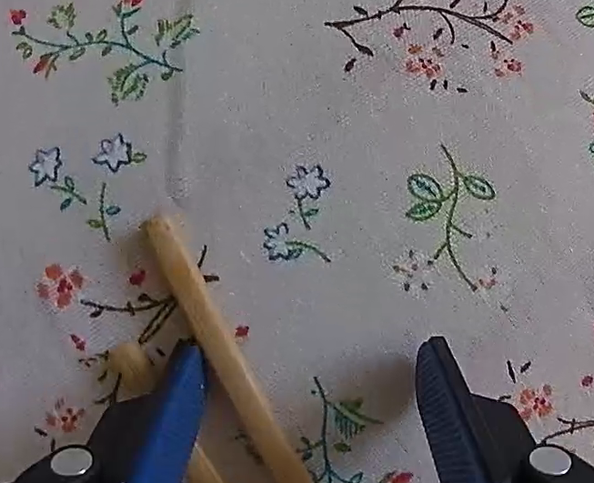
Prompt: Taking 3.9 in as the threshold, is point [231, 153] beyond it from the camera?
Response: yes

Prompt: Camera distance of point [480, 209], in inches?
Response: Depth: 5.2 in.

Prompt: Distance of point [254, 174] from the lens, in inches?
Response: About 5.2 in.

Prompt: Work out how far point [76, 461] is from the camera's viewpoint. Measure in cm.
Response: Somewhere near 7.8 cm.

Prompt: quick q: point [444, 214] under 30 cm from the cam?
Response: yes

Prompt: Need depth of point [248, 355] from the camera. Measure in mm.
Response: About 127 mm from the camera.

